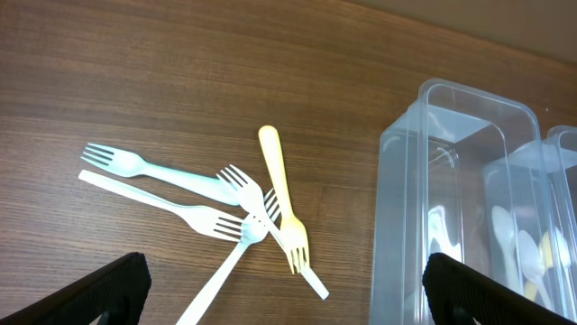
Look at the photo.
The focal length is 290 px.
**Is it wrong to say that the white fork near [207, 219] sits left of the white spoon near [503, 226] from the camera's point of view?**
no

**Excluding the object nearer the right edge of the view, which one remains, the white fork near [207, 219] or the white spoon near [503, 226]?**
the white fork

